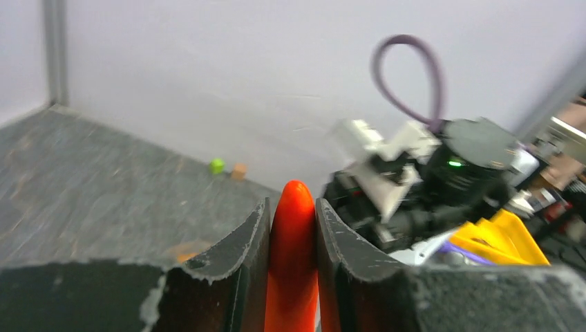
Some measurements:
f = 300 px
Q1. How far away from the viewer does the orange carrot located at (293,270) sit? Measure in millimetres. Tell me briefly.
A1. 121 mm or so.

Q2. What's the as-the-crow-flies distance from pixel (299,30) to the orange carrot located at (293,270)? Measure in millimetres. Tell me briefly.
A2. Around 567 mm.

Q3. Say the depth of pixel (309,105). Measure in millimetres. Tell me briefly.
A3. 673 mm, roughly.

